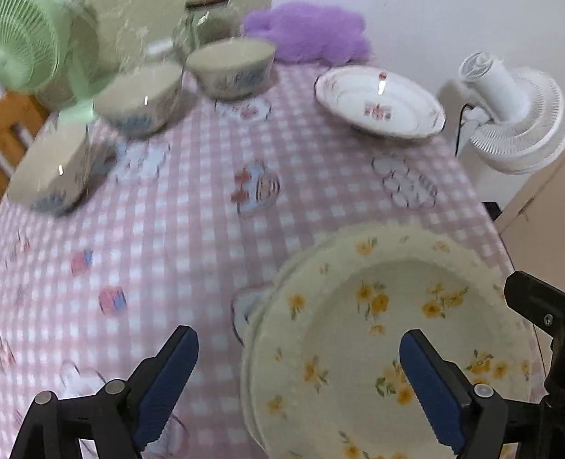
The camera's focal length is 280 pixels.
Prompt: Say the depth of the spot at (331,398). Roughly is fine.
Response: about 16 cm

Prompt: From this vantage point, how far off is the spot at (104,235)? Roughly is fine.
Response: about 25 cm

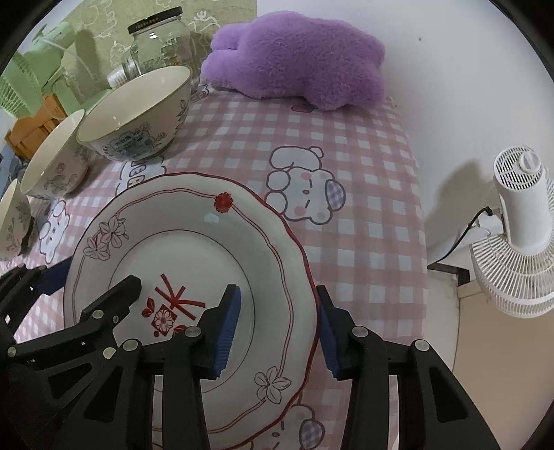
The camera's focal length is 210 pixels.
Prompt: Say the depth of the spot at (115,330). Roughly is fine.
Response: about 11 cm

Prompt: From this vantage point, how far off is the spot at (358,243)? Roughly is fine.
Response: about 15 cm

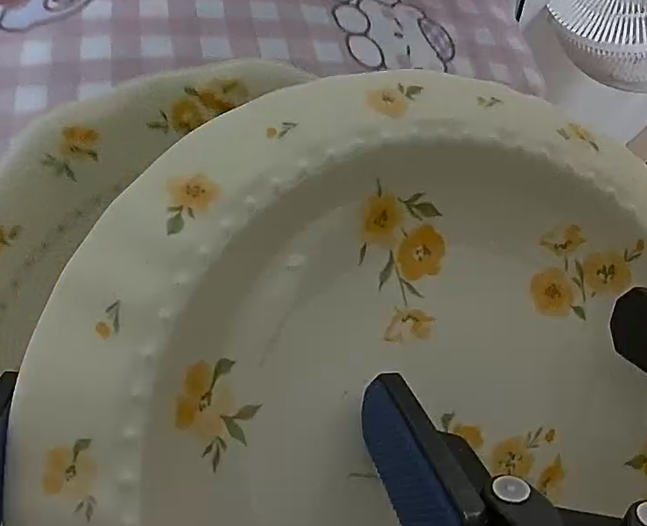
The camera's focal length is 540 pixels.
Prompt: Say the depth of the spot at (531,184). Roughly is fine.
Response: about 14 cm

Prompt: From this vantage point, how far off is the spot at (298,514)? Roughly is fine.
Response: about 12 cm

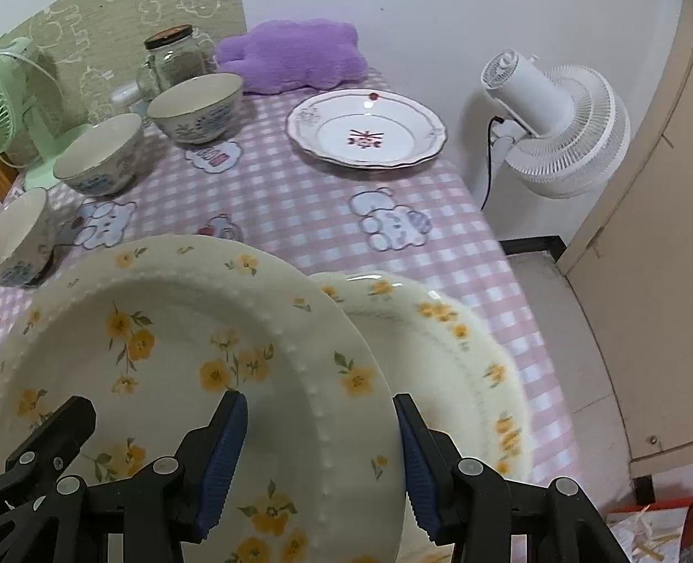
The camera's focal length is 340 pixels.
Prompt: Say the depth of the spot at (557,404). Roughly is fine.
Response: about 21 cm

Prompt: From this vantage point, how far off is the spot at (42,277)? Roughly is fine.
Response: about 27 cm

